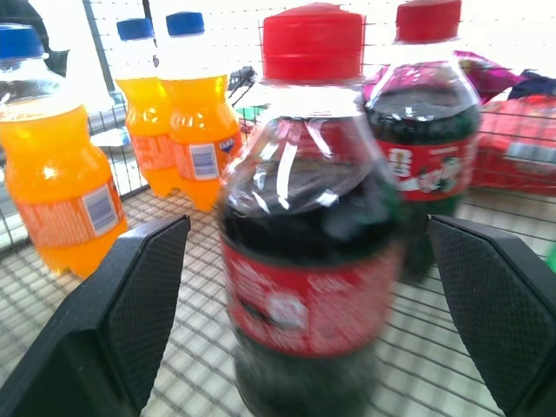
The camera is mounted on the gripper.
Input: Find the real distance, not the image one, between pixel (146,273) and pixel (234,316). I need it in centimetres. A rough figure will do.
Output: It comes to 7cm.
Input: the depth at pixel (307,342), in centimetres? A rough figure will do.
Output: Somewhere near 12cm.
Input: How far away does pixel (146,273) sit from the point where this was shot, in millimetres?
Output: 71mm or so.
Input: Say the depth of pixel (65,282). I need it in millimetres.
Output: Roughly 255mm from the viewpoint.
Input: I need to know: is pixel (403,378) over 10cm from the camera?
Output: Yes
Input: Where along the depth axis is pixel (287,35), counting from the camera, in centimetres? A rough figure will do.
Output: Roughly 9cm from the viewpoint.
